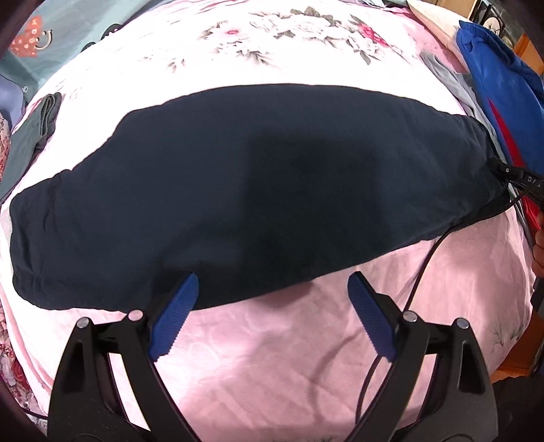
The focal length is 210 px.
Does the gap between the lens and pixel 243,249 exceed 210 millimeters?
No
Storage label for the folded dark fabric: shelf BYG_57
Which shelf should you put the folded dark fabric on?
Shelf BYG_57
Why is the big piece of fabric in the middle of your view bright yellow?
It isn't yellow; the big piece of fabric in the middle is dark, close to black.
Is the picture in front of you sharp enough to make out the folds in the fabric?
Yes, the image is clear enough to see the folds and edges of the fabric.
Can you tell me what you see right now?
A dark piece of fabric is spread over a pale pink, flower-patterned cover, with my black gripper fingers in the foreground and other cloths around the edges.
